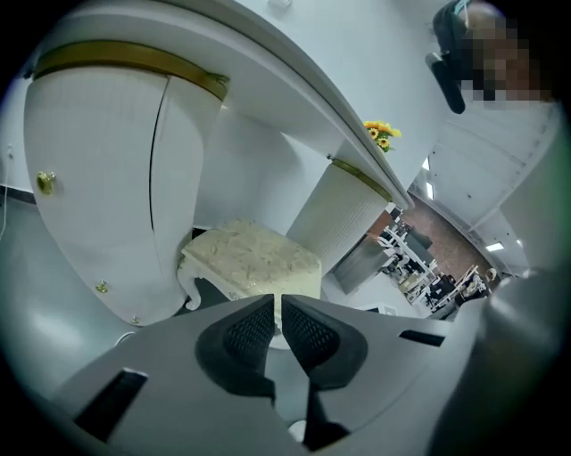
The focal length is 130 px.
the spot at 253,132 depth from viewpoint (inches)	20.8
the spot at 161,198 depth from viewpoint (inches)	6.6
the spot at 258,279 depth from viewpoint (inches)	11.1
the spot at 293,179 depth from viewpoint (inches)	29.5
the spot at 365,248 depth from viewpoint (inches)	53.3
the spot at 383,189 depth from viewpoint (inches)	14.4
